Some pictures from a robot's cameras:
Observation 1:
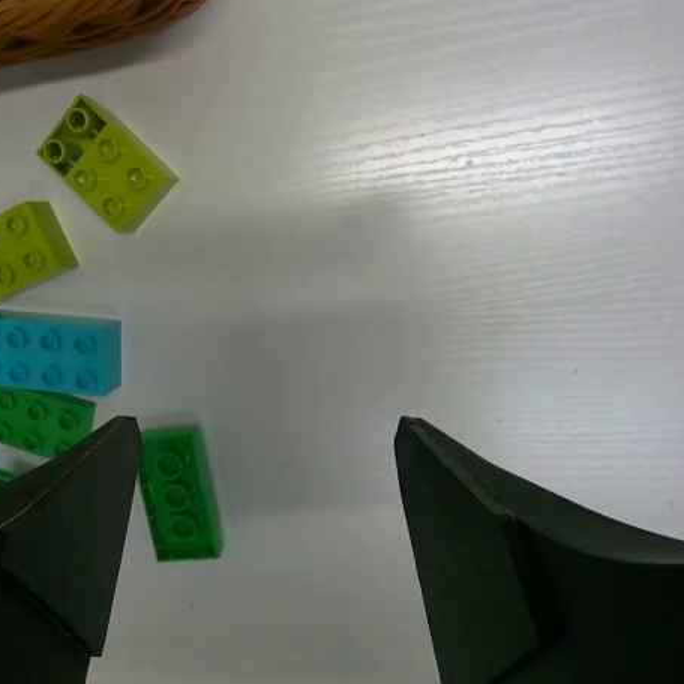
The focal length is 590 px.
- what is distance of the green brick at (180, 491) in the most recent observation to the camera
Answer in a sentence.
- The green brick at (180, 491) in the most recent observation appears at a camera distance of 27.3cm.
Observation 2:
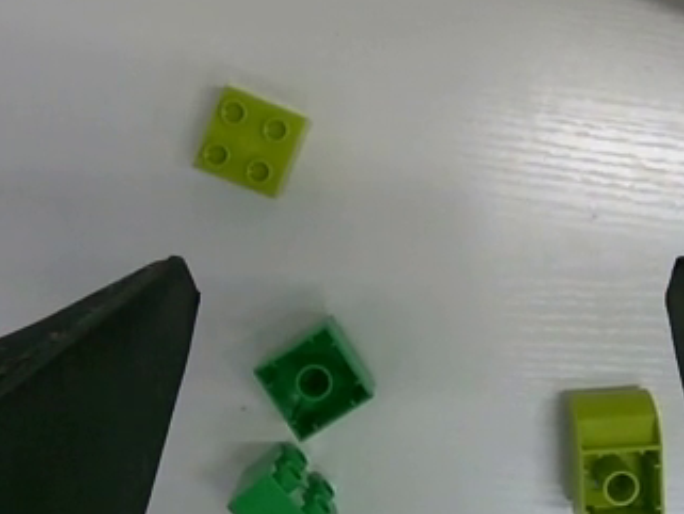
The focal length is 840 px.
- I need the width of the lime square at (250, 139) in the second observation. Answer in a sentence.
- The lime square at (250, 139) in the second observation is roughly 3.3cm across.
